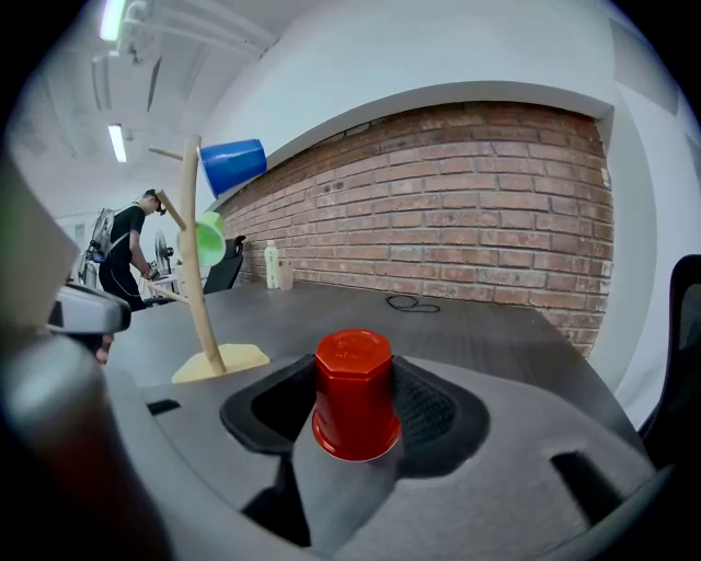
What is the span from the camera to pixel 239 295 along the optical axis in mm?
628

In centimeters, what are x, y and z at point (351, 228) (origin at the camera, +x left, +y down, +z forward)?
(0.3, -18.9, 67.0)

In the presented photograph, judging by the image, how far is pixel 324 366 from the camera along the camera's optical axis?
8.6cm

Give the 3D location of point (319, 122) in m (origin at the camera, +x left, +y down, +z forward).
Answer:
(0.129, -0.604, 0.512)

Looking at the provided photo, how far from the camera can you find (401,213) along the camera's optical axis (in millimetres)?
553

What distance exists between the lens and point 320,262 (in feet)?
2.587

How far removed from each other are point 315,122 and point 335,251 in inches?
22.08

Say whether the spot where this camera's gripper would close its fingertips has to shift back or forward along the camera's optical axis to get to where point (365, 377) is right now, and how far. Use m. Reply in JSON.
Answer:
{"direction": "back", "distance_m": 0.028}

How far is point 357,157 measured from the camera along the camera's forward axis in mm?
600

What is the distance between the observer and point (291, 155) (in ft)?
2.384

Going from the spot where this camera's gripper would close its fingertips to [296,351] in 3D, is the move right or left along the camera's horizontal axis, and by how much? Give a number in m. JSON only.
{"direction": "left", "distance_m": 0.095}

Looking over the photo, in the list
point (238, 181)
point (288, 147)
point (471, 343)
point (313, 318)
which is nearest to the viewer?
point (238, 181)

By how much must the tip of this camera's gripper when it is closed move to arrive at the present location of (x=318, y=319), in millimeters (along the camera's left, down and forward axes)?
(80, 65, 305)

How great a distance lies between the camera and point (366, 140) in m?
0.566

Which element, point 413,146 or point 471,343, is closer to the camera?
point 471,343

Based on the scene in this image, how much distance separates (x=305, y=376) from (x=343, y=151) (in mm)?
807

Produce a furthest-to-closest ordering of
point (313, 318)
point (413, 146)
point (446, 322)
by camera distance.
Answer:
point (413, 146) → point (313, 318) → point (446, 322)

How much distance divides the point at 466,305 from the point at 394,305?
22.6 centimetres

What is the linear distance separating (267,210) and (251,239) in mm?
316

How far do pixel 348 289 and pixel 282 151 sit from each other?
760 millimetres

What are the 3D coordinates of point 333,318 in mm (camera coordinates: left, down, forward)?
(47, 116, 417)

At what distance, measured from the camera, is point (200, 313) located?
0.543 feet

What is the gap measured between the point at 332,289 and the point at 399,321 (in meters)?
0.365

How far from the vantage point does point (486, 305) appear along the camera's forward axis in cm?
42.6

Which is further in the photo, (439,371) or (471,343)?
(471,343)

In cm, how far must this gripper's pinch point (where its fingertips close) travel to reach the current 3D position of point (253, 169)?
22.6

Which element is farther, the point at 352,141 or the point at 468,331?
the point at 352,141
